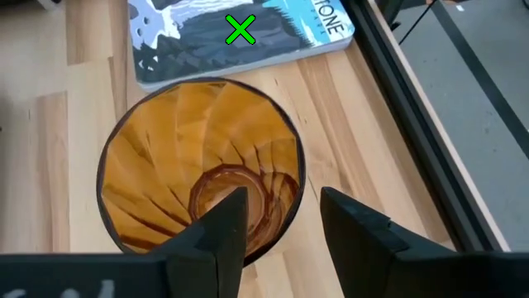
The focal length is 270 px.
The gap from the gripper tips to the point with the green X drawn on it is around 21.8 cm.
